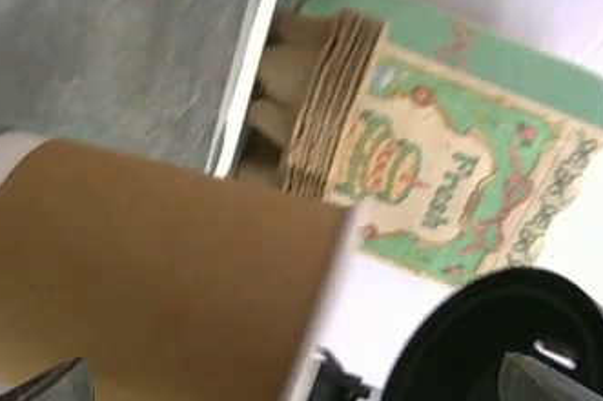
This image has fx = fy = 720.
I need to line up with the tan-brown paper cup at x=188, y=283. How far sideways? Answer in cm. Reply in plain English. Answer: For the fingers to line up with the tan-brown paper cup at x=188, y=283, the hand should shift 2.3 centimeters to the left.
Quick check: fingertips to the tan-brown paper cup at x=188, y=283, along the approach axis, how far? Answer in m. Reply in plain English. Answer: The axial distance from the jaws to the tan-brown paper cup at x=188, y=283 is 0.017 meters.
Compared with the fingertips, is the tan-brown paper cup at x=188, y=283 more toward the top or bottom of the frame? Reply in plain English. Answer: The tan-brown paper cup at x=188, y=283 is closer to the top edge than the fingertips.
